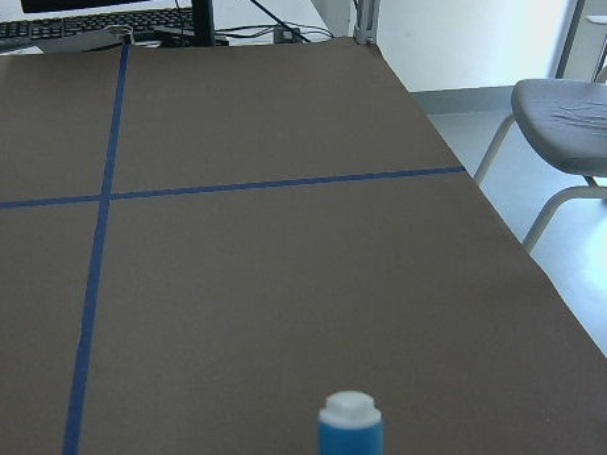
What is the depth value of pixel <219, 349>, in inches? Answer in JSON. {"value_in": 19.0}
What is the depth value of pixel <119, 309>, in inches? Answer in JSON. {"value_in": 20.2}
As seen in the photo, which lies farther from the camera: pixel <474, 387> or pixel <595, 170>? Answer in JSON. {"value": "pixel <595, 170>"}
Distance of pixel <436, 412> from the lens, in inches? Answer in JSON. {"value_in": 17.5}
From the camera, how far is pixel <150, 359>, in inches? Answer in JSON. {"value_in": 18.6}
Based on this photo, what's the distance between pixel <219, 349> and pixel <474, 387>, in inches? Answer in JSON. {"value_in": 7.8}
What distance separates pixel <248, 403> from the camera, in inches? Answer in JSON. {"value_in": 17.6}
